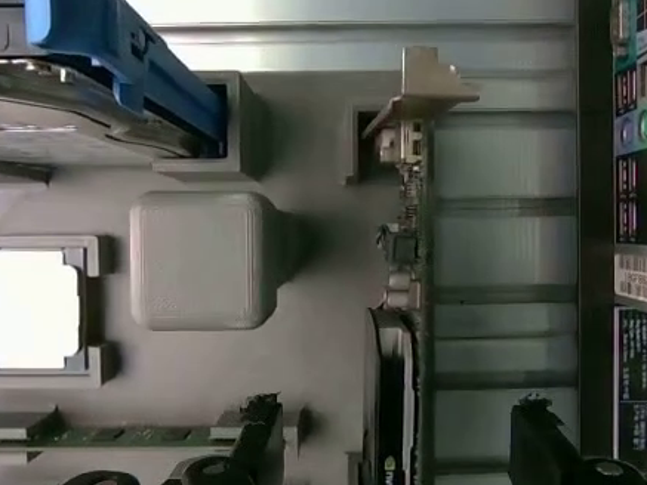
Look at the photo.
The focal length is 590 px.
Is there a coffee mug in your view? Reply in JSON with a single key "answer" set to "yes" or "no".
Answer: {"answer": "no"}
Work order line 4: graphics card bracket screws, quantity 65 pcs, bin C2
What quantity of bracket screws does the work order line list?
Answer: 65 pcs
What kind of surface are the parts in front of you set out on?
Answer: They are set out on a flat grey surface with raised holders, beside ribbed silvery metal.
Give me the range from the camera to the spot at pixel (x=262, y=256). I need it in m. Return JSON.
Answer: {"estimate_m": 0.123}
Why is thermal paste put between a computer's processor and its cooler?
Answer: It fills tiny air gaps so that heat passes more easily from the processor to the cooler.
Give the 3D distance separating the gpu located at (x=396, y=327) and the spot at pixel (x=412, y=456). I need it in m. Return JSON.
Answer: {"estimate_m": 0.041}
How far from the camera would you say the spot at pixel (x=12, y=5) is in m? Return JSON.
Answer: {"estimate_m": 0.112}
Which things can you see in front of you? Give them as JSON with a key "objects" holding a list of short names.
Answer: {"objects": ["graphics card with a metal bracket", "blue plastic part on a metal drive-like item", "grey rounded block", "bright white square in a grey holder", "green circuit board stick", "ribbed metal panel", "black gripper fingers"]}
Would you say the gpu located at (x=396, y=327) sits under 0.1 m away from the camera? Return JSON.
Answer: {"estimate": false}
